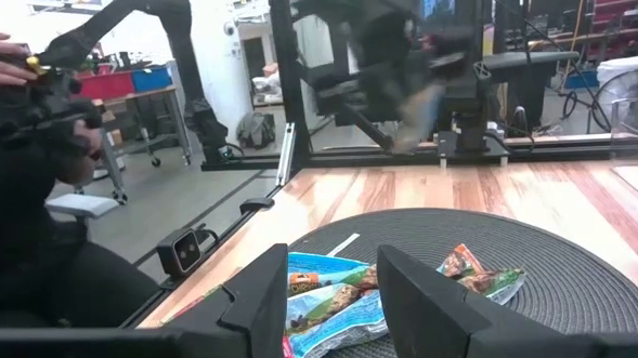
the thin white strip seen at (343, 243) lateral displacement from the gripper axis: Right by 4.7 cm.
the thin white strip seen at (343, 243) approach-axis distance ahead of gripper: 31.2 cm.
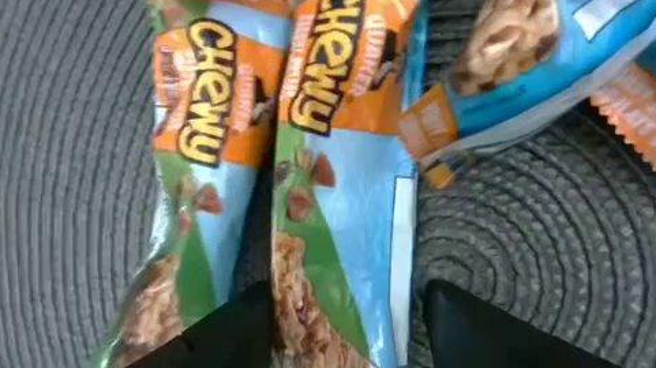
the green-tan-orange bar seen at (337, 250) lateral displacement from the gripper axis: Left by 0.5 cm.
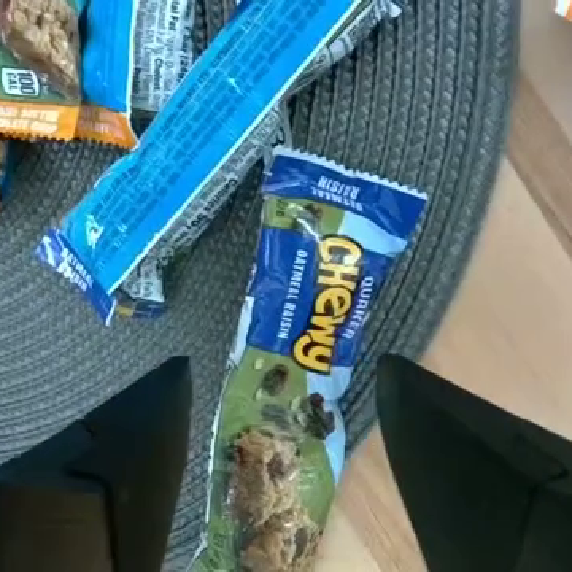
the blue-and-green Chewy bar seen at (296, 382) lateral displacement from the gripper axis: Right by 0.4 cm.
